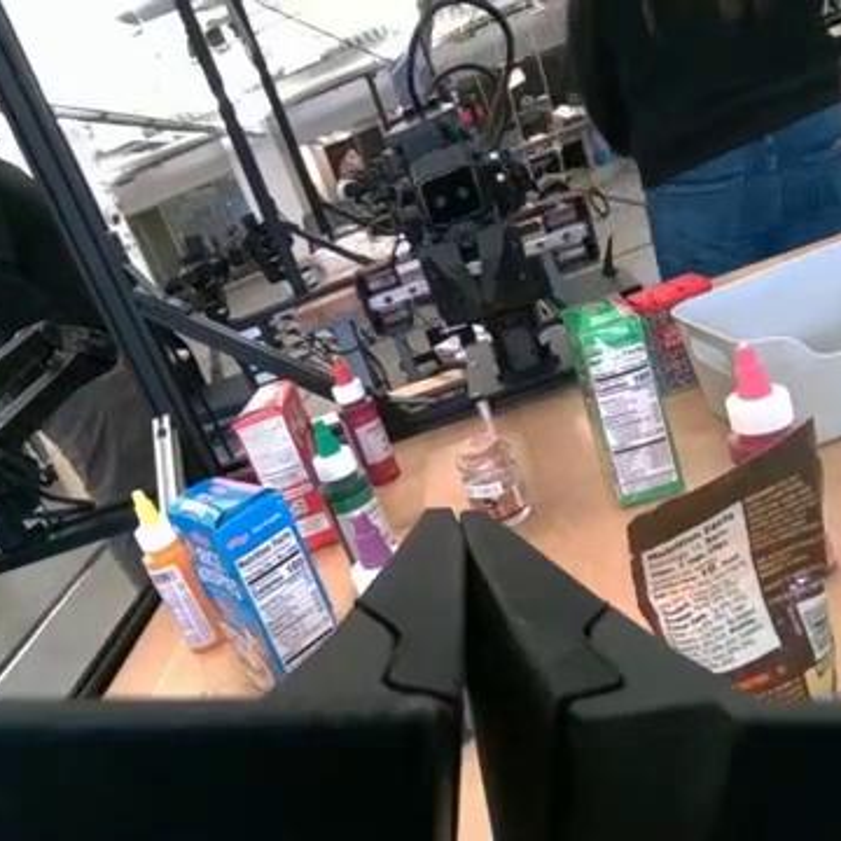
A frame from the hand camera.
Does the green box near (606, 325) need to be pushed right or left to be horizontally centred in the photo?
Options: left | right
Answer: left
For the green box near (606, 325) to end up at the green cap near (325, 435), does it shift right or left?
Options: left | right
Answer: left
